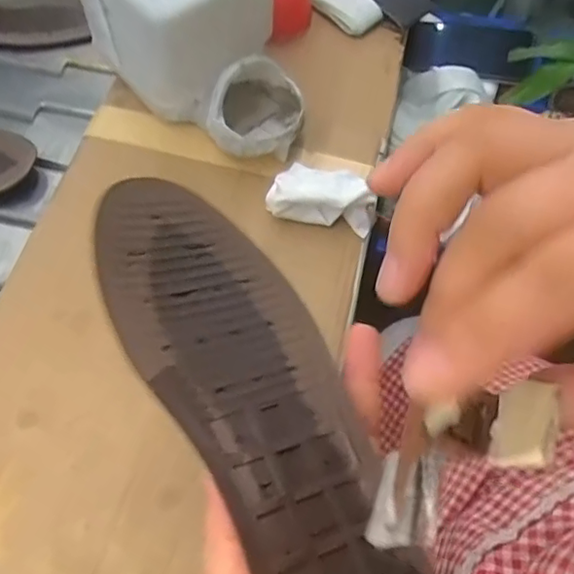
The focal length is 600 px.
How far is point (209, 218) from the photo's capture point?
10.96 inches

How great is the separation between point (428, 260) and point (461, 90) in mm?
502

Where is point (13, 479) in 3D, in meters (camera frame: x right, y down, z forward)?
(-0.161, 0.113, 0.352)

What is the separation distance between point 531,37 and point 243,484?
27.56 inches

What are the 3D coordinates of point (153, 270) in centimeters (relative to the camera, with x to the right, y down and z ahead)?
(-5.7, -0.7, 25.6)

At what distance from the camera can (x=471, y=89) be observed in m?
0.615

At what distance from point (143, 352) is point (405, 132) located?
1.328 ft

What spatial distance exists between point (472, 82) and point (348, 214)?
0.921ft

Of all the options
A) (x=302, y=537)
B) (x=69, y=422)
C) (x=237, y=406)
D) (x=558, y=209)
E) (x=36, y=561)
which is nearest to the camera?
(x=558, y=209)

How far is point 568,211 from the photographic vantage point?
15.2 centimetres

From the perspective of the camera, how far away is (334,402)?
244mm

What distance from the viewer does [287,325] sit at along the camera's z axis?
25.9 centimetres

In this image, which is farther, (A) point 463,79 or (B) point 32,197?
(A) point 463,79

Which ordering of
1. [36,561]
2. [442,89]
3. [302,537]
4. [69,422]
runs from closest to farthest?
[302,537]
[36,561]
[69,422]
[442,89]

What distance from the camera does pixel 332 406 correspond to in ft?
0.796

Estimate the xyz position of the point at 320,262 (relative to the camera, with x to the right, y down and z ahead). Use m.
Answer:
(0.024, -0.018, 0.428)

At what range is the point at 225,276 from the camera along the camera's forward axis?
26.6 centimetres

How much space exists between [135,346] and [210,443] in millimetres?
48

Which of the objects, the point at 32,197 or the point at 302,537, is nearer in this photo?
the point at 302,537

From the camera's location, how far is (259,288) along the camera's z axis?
0.871 ft

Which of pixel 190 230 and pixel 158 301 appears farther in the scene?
pixel 190 230

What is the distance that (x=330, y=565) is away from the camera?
0.673 feet

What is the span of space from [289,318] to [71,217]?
0.283 meters
